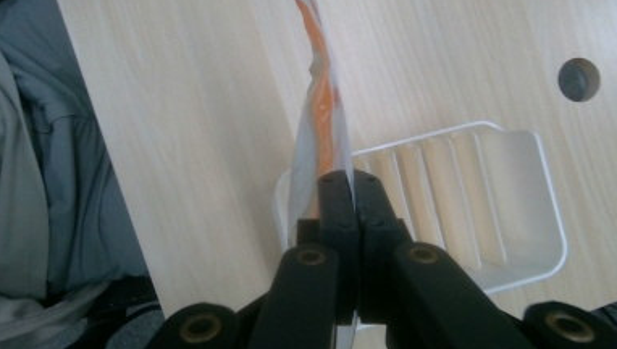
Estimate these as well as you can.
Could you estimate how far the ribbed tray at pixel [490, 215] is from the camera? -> 33.2 cm
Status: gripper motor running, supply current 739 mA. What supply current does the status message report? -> The status message reports a supply current of 739 mA.
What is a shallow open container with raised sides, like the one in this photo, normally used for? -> It is normally used for holding or carrying small items.
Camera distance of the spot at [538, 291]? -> 38.1 cm
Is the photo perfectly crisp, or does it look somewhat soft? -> The photo looks somewhat soft and hazy rather than perfectly crisp.
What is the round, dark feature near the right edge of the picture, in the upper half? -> A round hole in the tabletop
